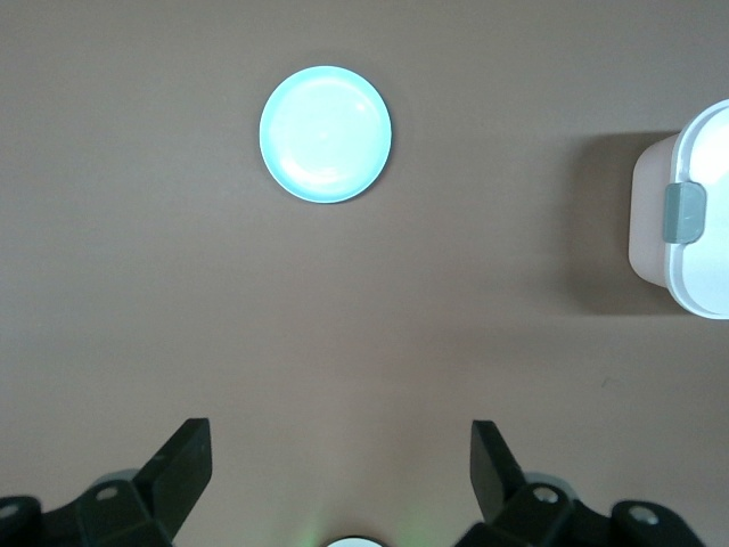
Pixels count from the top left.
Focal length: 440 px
The blue plate — how wide is it in reality? Reply in plain English. The blue plate measures 18.4 centimetres across.
Where along the depth axis is the blue plate, counting from the camera? Reply in plain English. From the viewpoint of this photo, the blue plate is 62.0 centimetres away.
